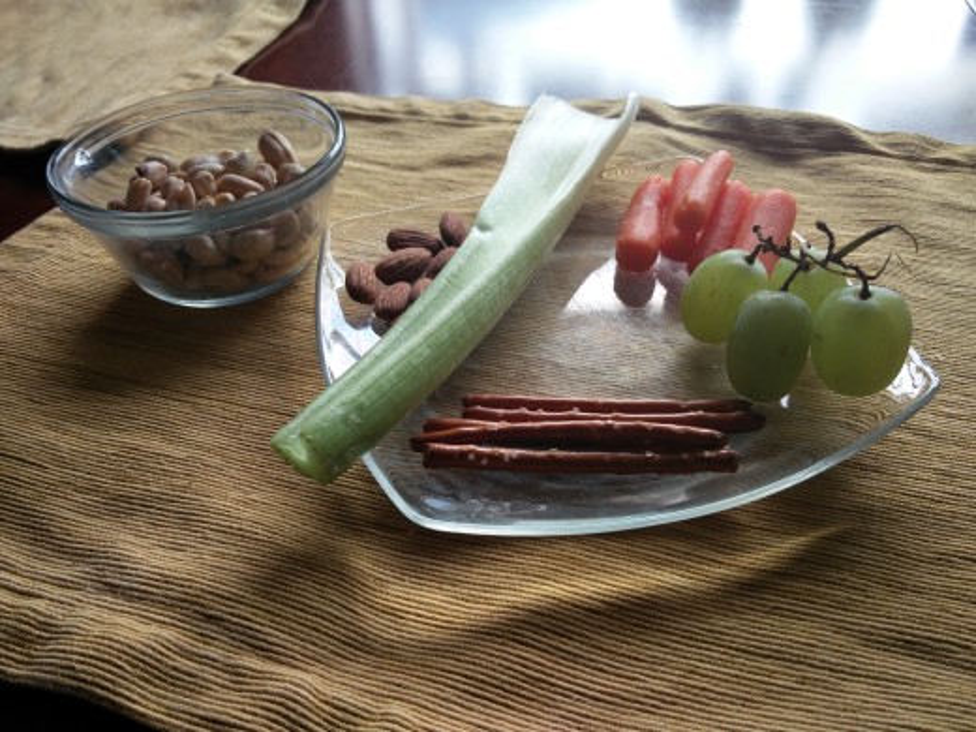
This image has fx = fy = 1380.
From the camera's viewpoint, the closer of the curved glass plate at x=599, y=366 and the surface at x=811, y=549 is the surface at x=811, y=549.
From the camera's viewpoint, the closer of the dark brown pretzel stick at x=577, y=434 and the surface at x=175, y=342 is the dark brown pretzel stick at x=577, y=434.
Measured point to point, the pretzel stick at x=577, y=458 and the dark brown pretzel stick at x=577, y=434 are 0.7 centimetres apart.
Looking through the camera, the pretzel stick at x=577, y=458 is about 33.4 centimetres away.
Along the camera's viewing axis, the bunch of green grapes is 34.2 centimetres out.
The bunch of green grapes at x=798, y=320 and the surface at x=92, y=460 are 18.3 centimetres apart.
